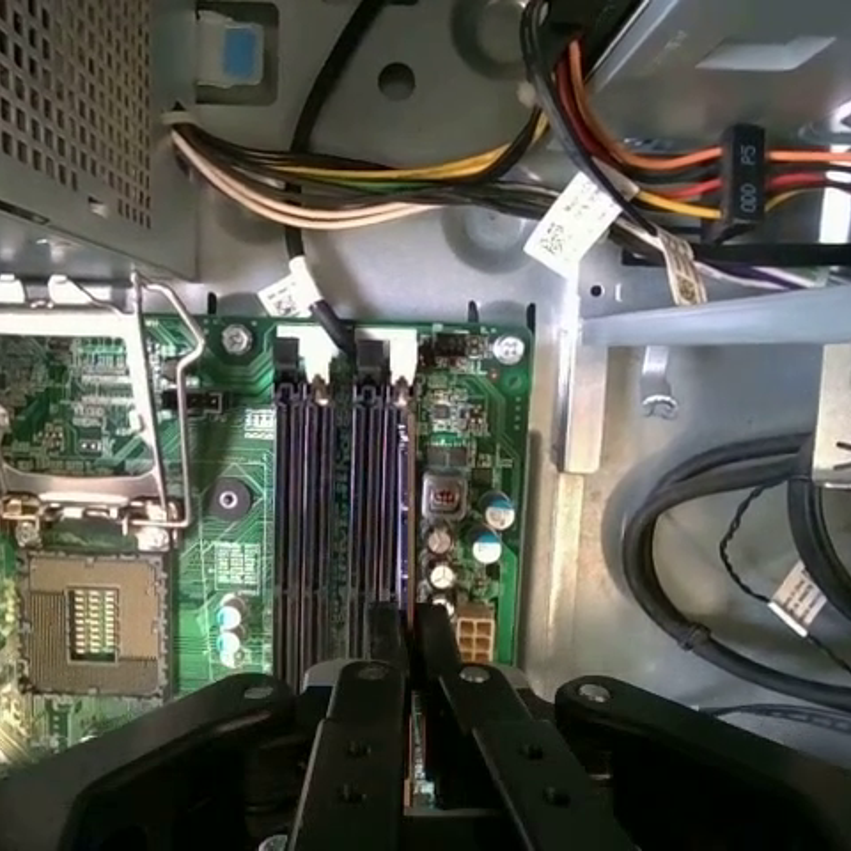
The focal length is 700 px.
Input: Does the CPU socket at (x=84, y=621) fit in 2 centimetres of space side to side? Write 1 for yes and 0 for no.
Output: 0
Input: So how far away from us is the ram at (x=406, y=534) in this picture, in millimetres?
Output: ~179 millimetres
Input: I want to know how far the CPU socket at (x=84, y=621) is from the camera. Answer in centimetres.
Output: ~19.5 centimetres
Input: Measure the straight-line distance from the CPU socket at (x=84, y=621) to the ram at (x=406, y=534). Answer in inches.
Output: ~3.7 inches
